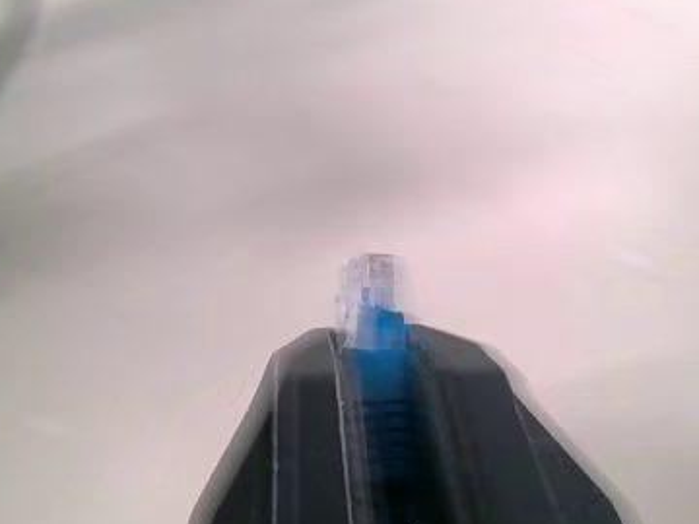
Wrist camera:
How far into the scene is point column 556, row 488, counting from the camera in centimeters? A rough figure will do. 6
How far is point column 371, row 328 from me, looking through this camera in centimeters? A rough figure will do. 9
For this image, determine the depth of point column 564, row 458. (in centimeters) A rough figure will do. 7
